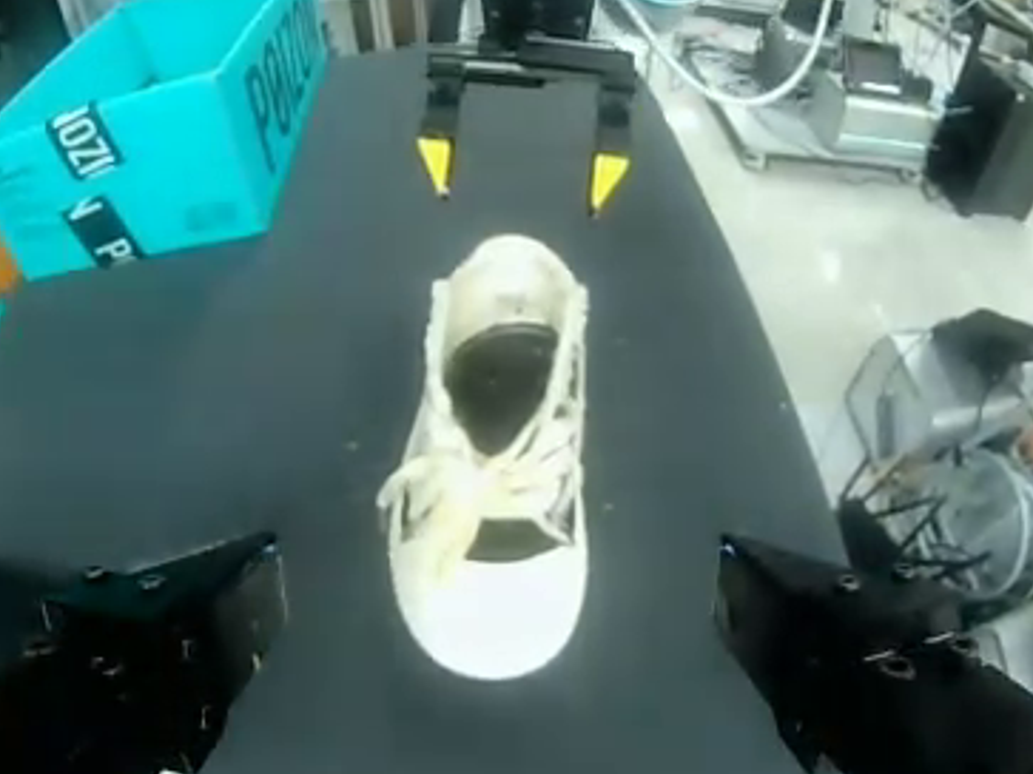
### Now find how far the shoe at (493, 459) is from the teal shoebox at (152, 132).
a) 24.4 cm b) 36.3 cm c) 11.0 cm d) 16.3 cm
b) 36.3 cm

### To pick up the shoe at (493, 459), how wide is it across?
a) 4.0 cm b) 2.0 cm c) 8.0 cm d) 1.0 cm
c) 8.0 cm

